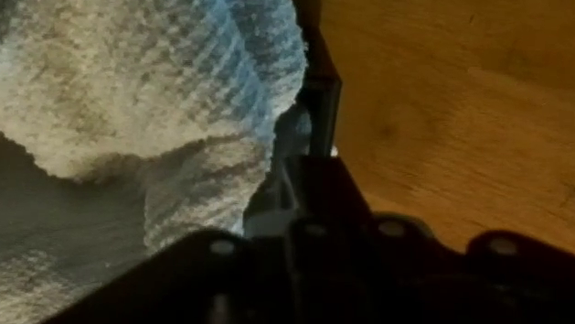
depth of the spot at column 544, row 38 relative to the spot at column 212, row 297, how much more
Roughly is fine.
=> about 8 inches
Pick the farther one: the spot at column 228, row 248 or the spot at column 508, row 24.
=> the spot at column 508, row 24
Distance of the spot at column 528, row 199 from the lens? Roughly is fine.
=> about 14 inches
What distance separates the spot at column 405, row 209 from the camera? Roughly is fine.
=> about 14 inches
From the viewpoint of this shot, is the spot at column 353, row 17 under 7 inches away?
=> no
